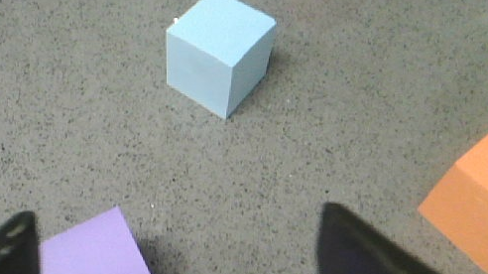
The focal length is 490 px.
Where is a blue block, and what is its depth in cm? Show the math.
Location: (221, 42)
Edges: (188, 96), (244, 5)
Apparent size = sqrt((244 - 188)**2 + (96 - 5)**2) = 107 px
Real size ~ 8.2 cm
Distance from the camera = focal length * real size / apparent size = 490 * 8.2 / 107 = 37.6 cm
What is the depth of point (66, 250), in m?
0.258
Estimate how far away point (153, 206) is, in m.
0.339
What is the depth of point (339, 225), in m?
0.103
